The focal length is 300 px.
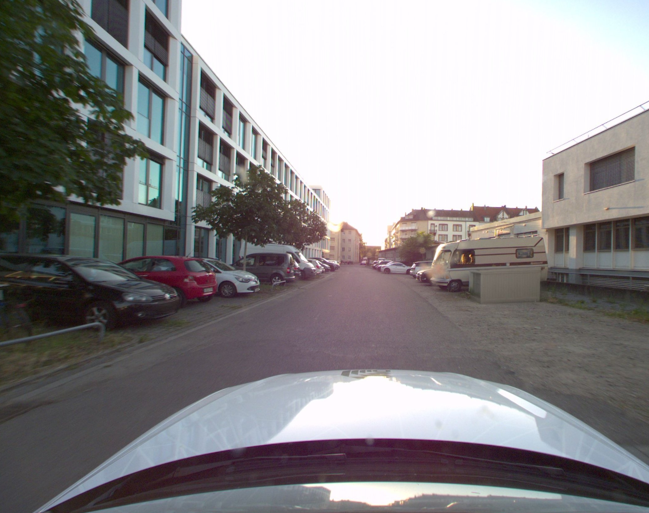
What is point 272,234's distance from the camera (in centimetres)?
1386

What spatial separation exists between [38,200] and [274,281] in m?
12.2

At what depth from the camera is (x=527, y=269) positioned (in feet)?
45.1

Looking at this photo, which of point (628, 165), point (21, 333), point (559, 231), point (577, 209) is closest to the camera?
point (21, 333)

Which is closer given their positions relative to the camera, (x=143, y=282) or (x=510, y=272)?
(x=143, y=282)

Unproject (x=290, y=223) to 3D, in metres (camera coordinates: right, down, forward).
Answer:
(-1.57, -1.59, 15.10)

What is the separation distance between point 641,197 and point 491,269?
7537mm

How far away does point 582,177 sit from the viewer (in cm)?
1579

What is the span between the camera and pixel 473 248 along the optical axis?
14.0 m

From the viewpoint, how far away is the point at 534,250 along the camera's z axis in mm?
13674

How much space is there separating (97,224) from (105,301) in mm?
9399

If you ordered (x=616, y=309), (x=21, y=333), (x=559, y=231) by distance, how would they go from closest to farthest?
(x=21, y=333) < (x=616, y=309) < (x=559, y=231)

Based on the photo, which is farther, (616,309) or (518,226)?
(518,226)

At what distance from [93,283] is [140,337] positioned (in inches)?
68.4

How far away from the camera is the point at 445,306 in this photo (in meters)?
9.70

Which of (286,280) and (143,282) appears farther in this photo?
(286,280)

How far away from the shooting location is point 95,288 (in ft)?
21.9

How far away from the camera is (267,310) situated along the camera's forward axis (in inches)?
378

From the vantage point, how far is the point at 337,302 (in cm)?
1103

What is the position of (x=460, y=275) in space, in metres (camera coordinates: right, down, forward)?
(6.66, 0.90, 14.03)

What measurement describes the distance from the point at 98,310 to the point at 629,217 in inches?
830

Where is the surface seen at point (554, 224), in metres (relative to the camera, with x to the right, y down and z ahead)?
(15.07, -2.08, 18.03)

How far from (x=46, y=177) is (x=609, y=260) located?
72.4ft
